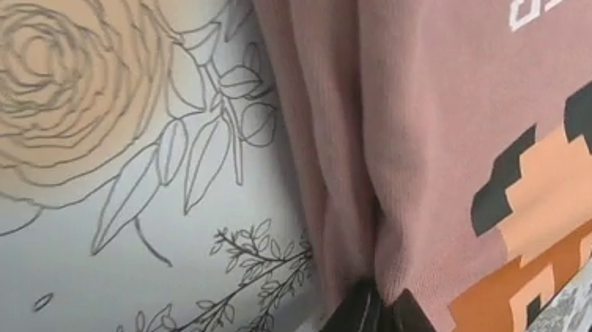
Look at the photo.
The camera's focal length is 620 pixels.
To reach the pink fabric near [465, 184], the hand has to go right.
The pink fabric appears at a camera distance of 15 cm.
